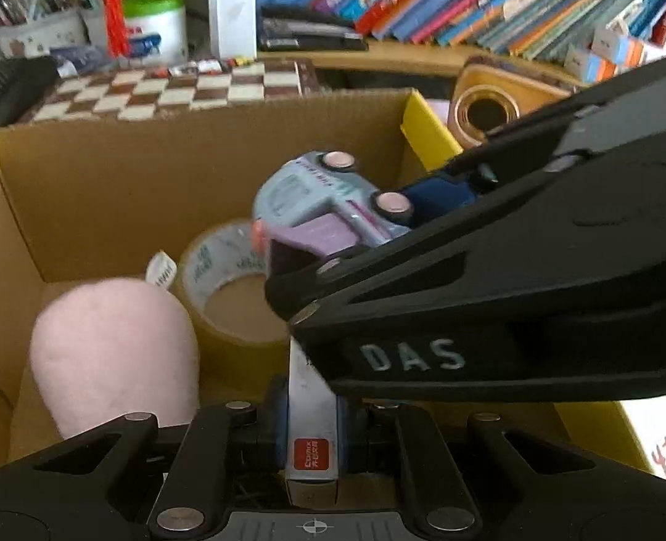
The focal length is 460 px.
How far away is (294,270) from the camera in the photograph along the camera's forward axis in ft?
0.469

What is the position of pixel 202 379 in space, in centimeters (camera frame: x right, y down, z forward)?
(-6.7, 5.6, 22.6)

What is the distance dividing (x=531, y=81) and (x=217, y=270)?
1.010ft

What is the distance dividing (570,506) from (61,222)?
27.1 cm

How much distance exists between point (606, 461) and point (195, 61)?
482 millimetres

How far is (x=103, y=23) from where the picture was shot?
20.61 inches

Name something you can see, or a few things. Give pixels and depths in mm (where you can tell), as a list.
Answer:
- plush (113,347): 158 mm
- small white box (311,434)

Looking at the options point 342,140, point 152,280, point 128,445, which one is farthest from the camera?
point 342,140

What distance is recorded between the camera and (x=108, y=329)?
16.3 cm

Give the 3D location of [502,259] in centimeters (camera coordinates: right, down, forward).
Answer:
(2.4, -0.2, 6.1)

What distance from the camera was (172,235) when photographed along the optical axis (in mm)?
258

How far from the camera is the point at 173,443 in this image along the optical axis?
0.280 feet

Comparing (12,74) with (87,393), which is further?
(12,74)

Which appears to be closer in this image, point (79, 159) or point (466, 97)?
point (79, 159)

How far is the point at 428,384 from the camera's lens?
2.80 inches

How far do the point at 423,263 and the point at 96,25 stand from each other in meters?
0.664

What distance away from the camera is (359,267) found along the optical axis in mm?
97

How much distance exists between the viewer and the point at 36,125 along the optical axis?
0.192 meters
